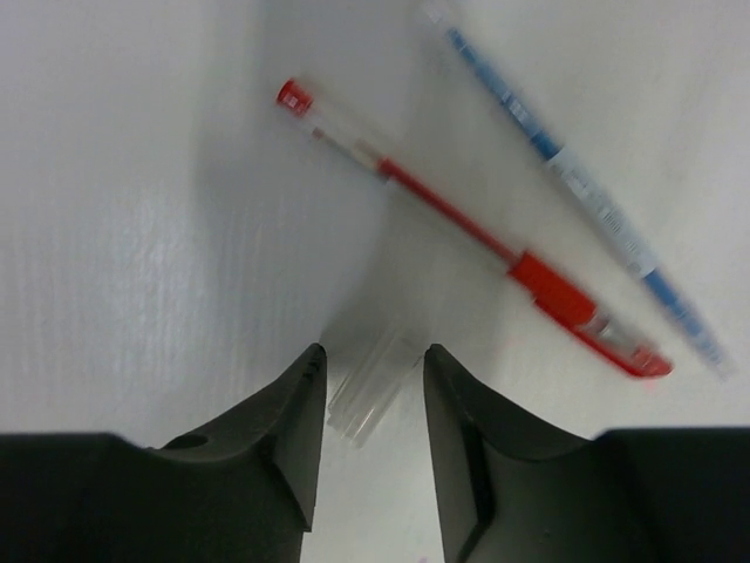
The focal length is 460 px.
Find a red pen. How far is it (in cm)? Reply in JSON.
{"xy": [571, 307], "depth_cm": 14.3}
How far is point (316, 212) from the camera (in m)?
0.138
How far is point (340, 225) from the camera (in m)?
0.140
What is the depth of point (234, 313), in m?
0.146
